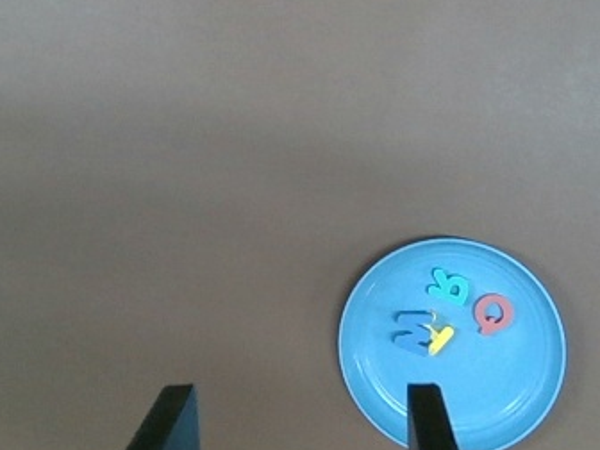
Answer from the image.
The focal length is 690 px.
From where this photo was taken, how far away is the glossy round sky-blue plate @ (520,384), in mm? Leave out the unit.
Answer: 615
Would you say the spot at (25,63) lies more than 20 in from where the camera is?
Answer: yes
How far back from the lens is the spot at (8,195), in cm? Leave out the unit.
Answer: 72.4
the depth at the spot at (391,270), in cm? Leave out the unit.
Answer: 62.5
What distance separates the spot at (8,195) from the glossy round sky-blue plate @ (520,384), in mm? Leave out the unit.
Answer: 534
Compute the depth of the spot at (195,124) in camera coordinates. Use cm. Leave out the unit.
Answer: 66.3
